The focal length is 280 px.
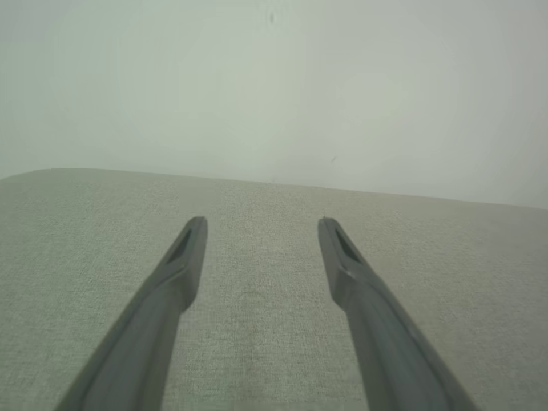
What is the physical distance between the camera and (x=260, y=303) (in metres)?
0.224

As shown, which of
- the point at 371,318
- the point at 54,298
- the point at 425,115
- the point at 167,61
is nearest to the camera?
the point at 371,318

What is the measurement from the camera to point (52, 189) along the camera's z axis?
34.0cm

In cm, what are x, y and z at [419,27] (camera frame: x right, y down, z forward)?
(27.2, -33.5, 53.7)

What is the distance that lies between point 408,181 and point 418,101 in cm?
18.9

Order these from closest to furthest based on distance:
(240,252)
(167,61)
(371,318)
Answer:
(371,318)
(240,252)
(167,61)

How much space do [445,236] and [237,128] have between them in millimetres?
418

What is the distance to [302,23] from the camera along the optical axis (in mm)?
507

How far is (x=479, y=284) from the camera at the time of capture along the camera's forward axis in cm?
29.0

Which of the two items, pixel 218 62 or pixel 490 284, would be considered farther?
pixel 218 62

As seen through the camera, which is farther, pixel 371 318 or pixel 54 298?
pixel 54 298

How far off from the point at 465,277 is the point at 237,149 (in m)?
0.458

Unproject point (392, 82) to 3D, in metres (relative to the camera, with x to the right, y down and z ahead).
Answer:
(0.239, -0.249, 0.580)

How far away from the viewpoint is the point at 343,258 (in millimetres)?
83

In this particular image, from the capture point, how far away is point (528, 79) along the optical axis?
612mm

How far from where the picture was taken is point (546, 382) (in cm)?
20.7

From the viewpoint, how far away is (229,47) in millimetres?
508

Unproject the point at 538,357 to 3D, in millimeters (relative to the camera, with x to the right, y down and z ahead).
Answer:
(219, 126, 225)

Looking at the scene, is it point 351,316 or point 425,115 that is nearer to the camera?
point 351,316

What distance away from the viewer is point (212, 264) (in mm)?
253

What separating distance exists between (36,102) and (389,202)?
0.672m

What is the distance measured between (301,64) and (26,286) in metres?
0.540

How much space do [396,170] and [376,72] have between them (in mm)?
230
